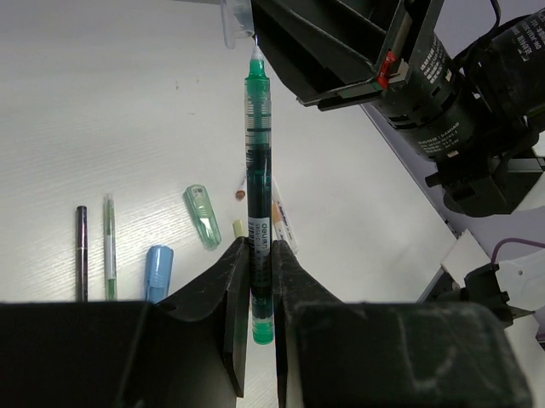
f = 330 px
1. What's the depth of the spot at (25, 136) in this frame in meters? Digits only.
0.36
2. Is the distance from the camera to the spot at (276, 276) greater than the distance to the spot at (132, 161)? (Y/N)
N
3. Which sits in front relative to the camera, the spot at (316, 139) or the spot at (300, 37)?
spot at (300, 37)
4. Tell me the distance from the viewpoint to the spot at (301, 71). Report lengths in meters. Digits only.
0.19
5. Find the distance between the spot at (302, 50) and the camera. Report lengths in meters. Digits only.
0.18
